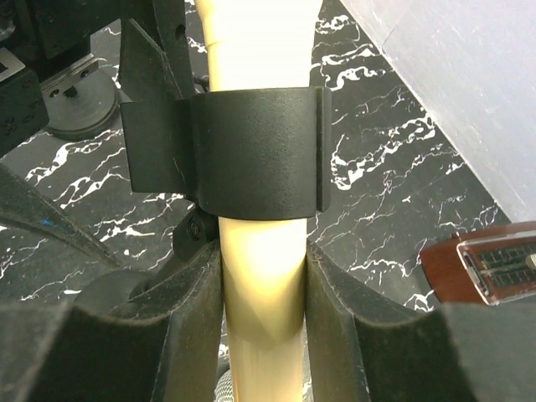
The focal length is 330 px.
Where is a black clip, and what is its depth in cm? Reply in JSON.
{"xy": [255, 155], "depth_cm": 9.9}
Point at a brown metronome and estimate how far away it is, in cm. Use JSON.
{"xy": [494, 268], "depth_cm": 37.1}
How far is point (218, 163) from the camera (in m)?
0.104
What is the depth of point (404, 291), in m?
0.438
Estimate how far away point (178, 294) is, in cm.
8.5
